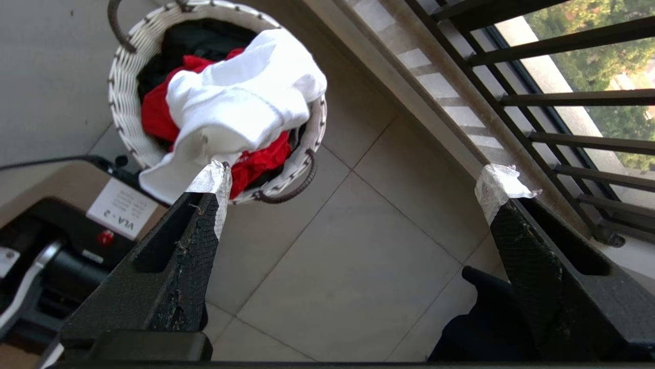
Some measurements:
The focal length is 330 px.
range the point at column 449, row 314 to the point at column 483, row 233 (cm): 38.2
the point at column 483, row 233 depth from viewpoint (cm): 136.5
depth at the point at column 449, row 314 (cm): 141.4
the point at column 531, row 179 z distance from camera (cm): 99.6
